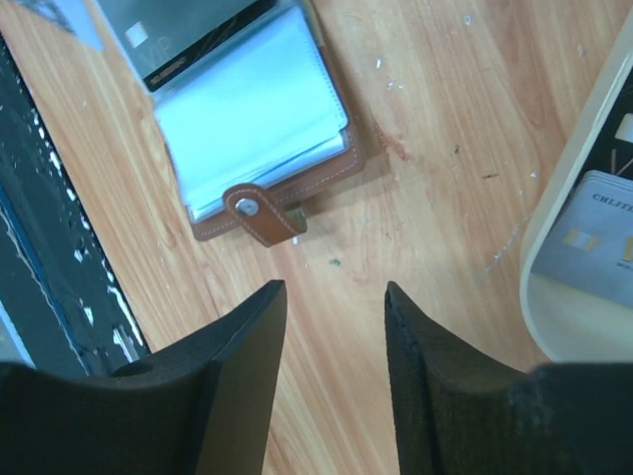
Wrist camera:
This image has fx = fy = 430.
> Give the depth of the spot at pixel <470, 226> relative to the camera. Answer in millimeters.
193 mm from the camera.
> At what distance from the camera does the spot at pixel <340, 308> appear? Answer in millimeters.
I'd say 233 mm.
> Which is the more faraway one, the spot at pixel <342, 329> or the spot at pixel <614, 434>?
My answer is the spot at pixel <342, 329>.
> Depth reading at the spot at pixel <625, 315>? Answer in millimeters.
Somewhere near 169 mm.
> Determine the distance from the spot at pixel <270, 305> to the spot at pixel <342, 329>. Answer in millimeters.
About 123 mm, straight-line.
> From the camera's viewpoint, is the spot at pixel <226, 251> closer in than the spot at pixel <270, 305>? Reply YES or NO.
NO
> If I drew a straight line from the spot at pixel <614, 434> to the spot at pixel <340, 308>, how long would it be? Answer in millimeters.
Approximately 205 mm.
